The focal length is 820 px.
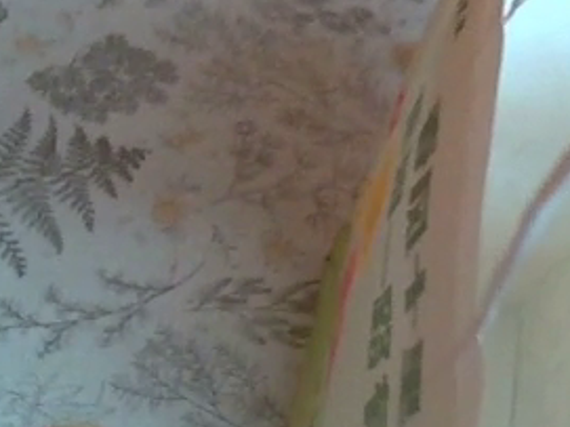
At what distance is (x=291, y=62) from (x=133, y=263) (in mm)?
156

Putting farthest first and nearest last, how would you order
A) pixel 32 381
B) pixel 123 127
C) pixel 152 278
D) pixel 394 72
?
1. pixel 394 72
2. pixel 123 127
3. pixel 152 278
4. pixel 32 381

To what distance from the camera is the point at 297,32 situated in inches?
19.74

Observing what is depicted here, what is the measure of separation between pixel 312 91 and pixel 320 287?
13.0 centimetres

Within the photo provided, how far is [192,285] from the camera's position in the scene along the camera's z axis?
0.415 metres

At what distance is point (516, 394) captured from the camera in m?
0.391

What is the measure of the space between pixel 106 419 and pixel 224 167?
14.1 centimetres

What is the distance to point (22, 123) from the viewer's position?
17.35 inches

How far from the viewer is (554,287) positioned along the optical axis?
14.77 inches

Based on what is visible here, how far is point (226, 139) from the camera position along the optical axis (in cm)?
45.7

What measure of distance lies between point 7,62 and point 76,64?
3.4 centimetres

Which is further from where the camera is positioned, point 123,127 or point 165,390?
point 123,127

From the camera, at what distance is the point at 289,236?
436mm

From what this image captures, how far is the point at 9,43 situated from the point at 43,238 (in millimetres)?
117

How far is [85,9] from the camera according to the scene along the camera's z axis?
0.481 m

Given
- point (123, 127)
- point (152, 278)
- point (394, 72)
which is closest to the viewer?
point (152, 278)

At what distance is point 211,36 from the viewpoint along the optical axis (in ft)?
1.601

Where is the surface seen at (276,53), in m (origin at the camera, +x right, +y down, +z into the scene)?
(-0.004, -0.094, 0.491)

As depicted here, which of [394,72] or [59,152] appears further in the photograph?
[394,72]

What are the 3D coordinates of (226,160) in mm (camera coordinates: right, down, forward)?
(-30, -28, 451)

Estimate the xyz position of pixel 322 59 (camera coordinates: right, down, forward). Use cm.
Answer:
(2.3, -9.2, 49.5)

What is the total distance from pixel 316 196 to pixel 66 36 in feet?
0.529

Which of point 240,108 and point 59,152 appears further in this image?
point 240,108
